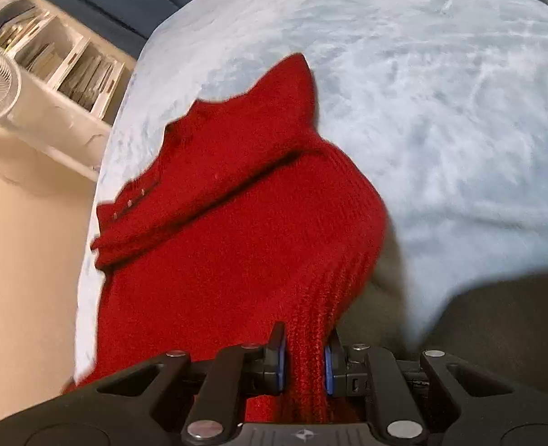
Question: Find a shelf and give the pixel. Format: JSON
Answer: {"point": [50, 56]}

Question: Does the camera see the spot at (203, 203) from a shorter distance than the spot at (78, 185)? Format: JSON
Answer: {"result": true}

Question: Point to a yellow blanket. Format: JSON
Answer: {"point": null}

